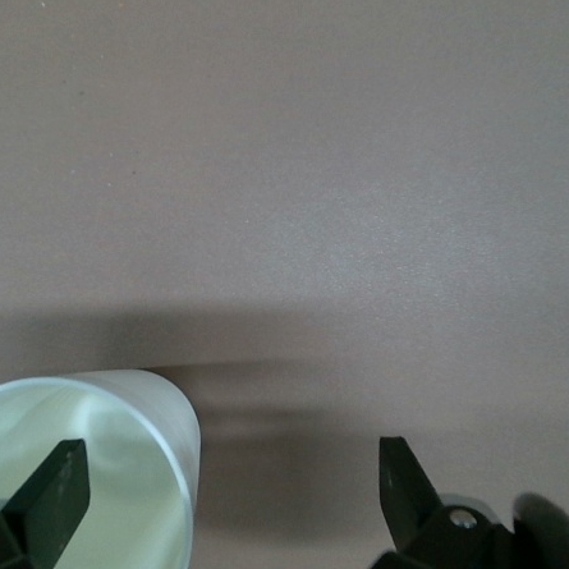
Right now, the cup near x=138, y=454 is 58 millimeters from the gripper tips.
